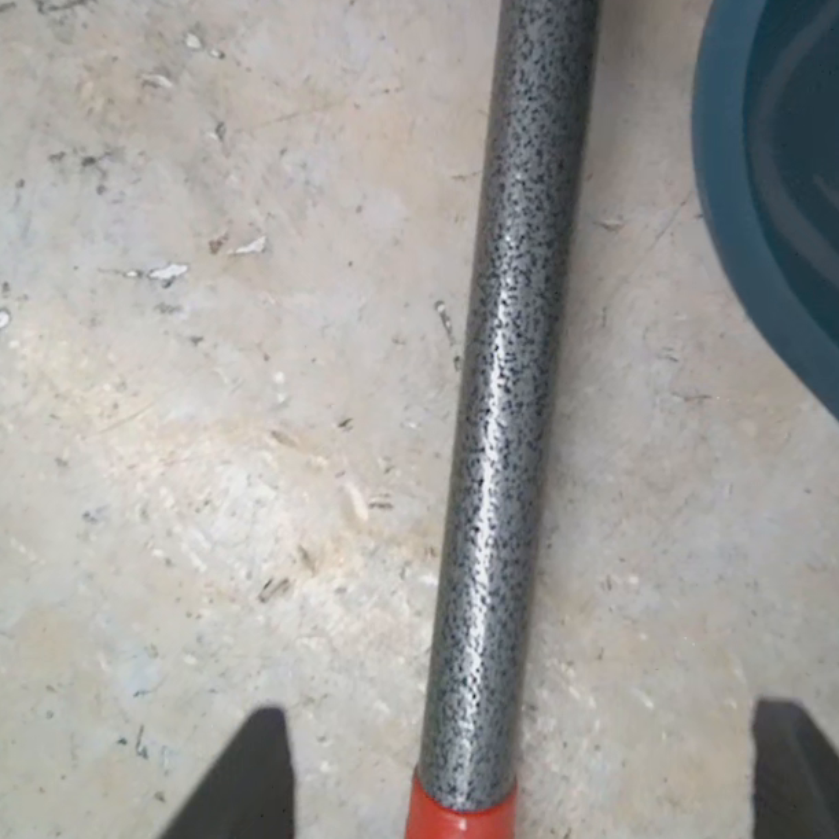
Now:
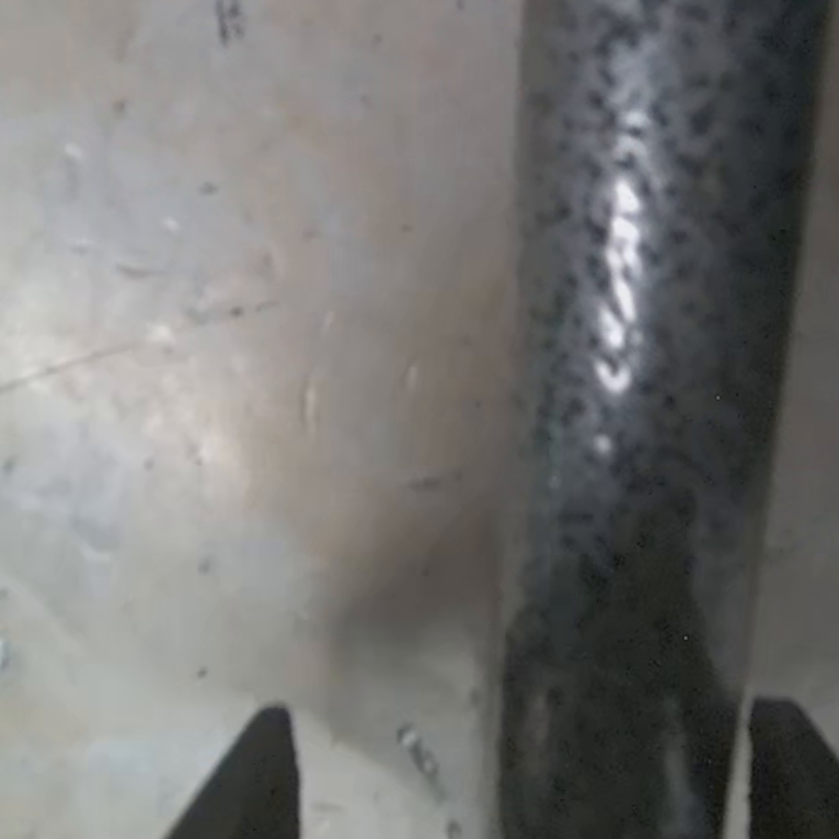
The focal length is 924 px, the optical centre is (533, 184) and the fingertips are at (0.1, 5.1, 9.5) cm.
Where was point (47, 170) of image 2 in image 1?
[319, 26]
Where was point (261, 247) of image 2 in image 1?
[400, 64]
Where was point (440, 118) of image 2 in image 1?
[477, 15]
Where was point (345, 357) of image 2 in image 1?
[430, 115]
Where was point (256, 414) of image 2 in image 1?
[390, 137]
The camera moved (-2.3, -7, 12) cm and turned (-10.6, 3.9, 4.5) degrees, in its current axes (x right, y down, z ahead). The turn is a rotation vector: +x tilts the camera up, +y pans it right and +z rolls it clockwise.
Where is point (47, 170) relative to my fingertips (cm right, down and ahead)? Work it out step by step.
In image 1: (319, 26)
Lens distortion: small, but non-square pixels can throw off triangulation
Estimated depth ≈ 9.0 cm
Right of the camera = (x - centre x) × depth / focal length = (47 - 533) × 9.0 / 924 = -4.7 cm
Down from the camera = (y - centre y) × depth / focal length = (170 - 184) × 9.0 / 924 = -0.1 cm
From the fingertips = (right, down, depth) - fingertips = (-4.7, -0.1, 9.0) - (0.1, 5.1, 9.5) = (-4.8, -5.2, -0.5) cm
Would the fingertips close on that exact spot? no
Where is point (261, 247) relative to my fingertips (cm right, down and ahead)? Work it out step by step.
In image 1: (400, 64)
Lens distortion: small
Corrected for the turn = (400, 64) rotated by (10.6, -3.9, -4.5) degrees = (311, -105)
Parallax in y = -105 - 247 = -352 px
Pixels from centre = -105 - 184 = -289 px
Depth = (focal length × move down - pixels from centre × move ahead) / parallax = (924 × (-7) - (-289) × 12) / (-352) = (-6468 - (-3468)) / (-352) = -3000 / (-352) = 8.5 cm
Right of the camera = (x - centre x) × depth / focal length = (261 - 533) × 8.5 / 924 = -2.5 cm
Down from the camera = (y - centre y) × depth / focal length = (247 - 184) × 8.5 / 924 = 0.6 cm
From the fingertips = (right, down, depth) - fingertips = (-2.5, 0.6, 8.5) - (0.1, 5.1, 9.5) = (-2.6, -4.5, -1.0) cm
Would the fingertips close on that exact spot? no
